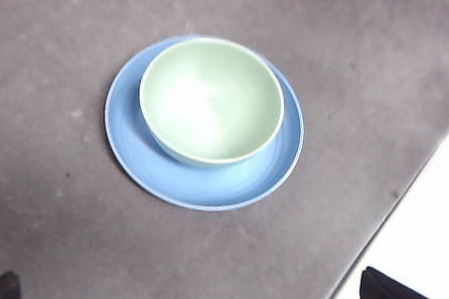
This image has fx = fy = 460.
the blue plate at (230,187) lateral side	right
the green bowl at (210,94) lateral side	right
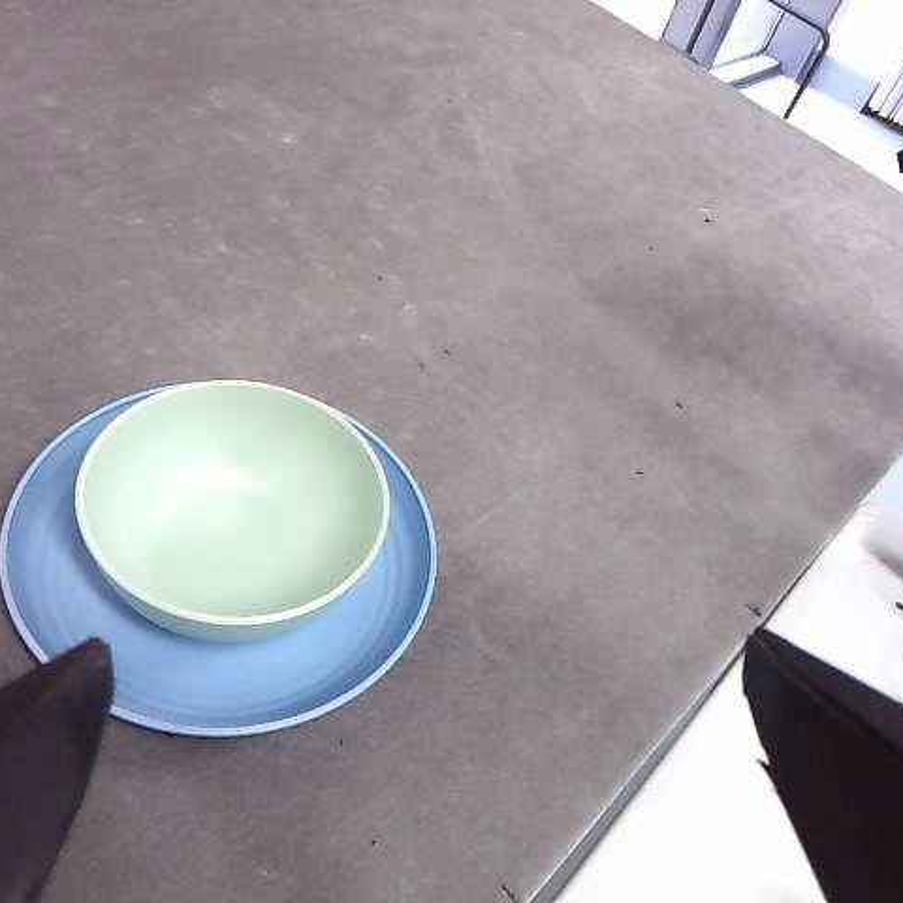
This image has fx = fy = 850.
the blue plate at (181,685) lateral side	left
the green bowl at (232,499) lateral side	left
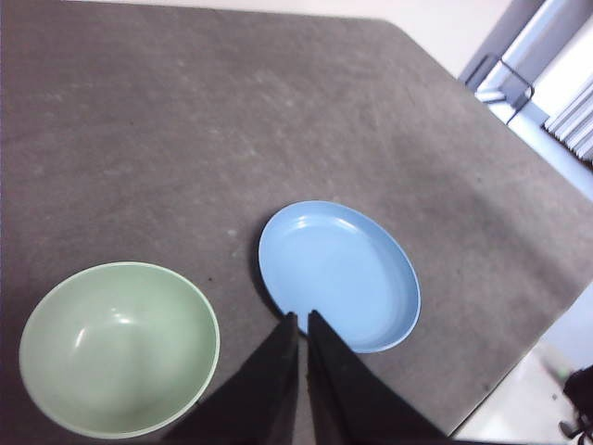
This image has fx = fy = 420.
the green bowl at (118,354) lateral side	left
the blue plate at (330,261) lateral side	right
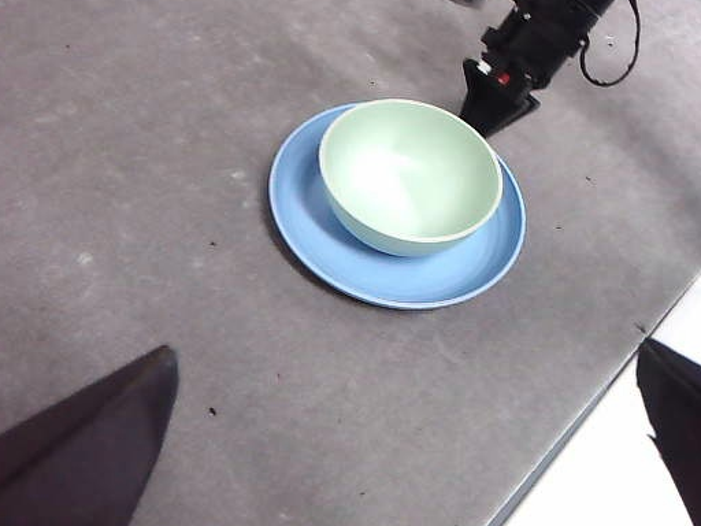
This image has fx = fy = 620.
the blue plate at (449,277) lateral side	right
